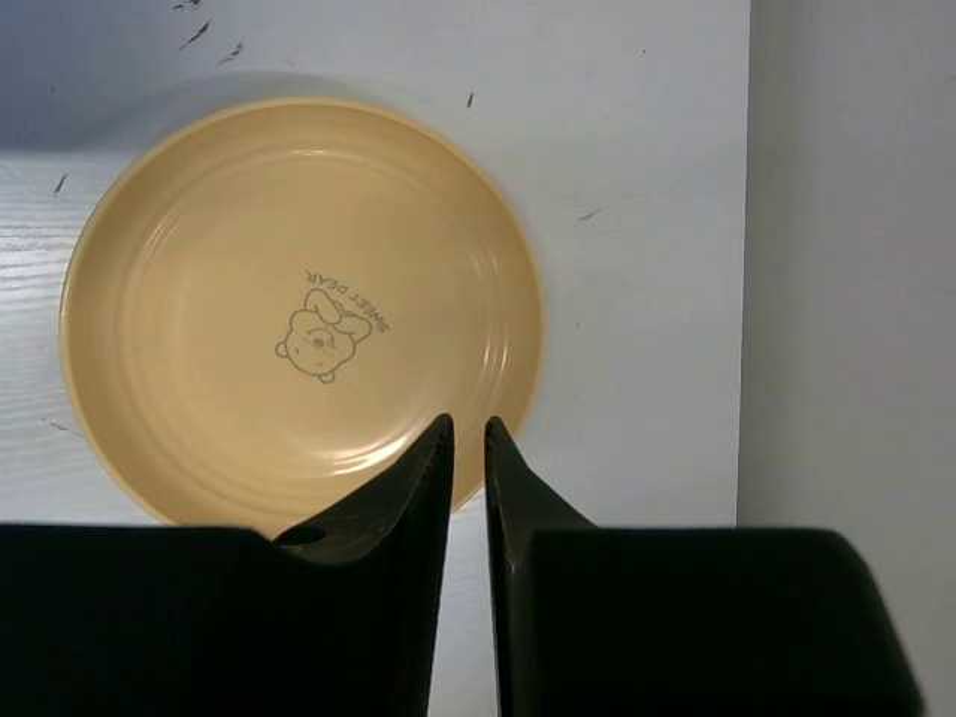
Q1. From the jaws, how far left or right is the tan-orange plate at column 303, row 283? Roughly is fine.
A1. 3 inches to the left or so.

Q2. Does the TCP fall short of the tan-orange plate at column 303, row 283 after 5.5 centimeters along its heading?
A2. Yes

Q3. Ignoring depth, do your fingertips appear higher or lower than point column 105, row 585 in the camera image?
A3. In the camera image, the fingertips appear higher than point column 105, row 585.

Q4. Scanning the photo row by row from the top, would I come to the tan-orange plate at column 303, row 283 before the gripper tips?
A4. Yes.

